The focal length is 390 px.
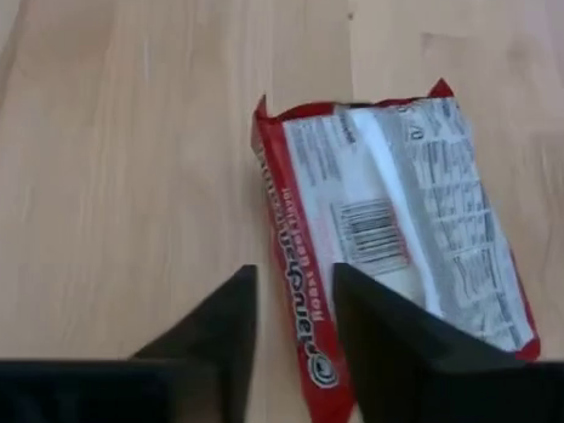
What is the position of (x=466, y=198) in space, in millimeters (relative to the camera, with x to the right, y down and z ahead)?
(79, -6, 174)

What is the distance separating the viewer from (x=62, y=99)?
19.4 cm

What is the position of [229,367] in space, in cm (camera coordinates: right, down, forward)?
(-0.8, 2.4, 5.9)

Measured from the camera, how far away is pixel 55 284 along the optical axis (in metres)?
0.168

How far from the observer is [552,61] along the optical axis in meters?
0.265

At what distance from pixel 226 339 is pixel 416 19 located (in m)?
0.257

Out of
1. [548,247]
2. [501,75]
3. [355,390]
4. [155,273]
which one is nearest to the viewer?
[355,390]

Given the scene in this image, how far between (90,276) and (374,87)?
0.183 m

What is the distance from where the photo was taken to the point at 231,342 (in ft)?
0.206

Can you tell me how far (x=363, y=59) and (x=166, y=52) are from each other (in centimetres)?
11.5

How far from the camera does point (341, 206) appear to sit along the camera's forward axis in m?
0.155

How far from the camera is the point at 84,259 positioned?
0.570 feet

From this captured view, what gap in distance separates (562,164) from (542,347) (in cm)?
10.9

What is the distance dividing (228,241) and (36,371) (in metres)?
0.156

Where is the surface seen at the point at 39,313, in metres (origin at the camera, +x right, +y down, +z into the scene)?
(-0.106, 0.045, 0.164)

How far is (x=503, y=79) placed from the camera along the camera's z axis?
0.830ft

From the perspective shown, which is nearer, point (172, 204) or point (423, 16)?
point (172, 204)

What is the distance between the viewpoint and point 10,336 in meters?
0.159

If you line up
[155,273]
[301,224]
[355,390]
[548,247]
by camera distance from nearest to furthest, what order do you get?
[355,390]
[301,224]
[155,273]
[548,247]

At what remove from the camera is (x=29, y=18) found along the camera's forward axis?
0.204 m

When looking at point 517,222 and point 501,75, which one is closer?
point 517,222

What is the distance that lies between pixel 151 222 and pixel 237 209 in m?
0.042

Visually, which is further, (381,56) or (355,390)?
(381,56)
